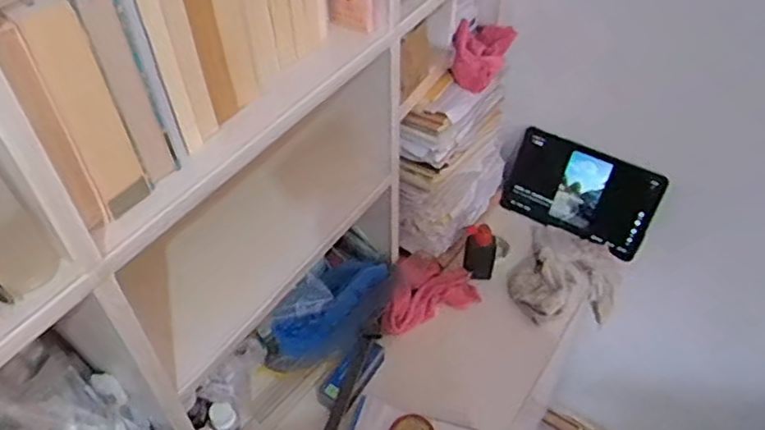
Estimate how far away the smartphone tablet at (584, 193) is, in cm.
108.5
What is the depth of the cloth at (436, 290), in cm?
98.6
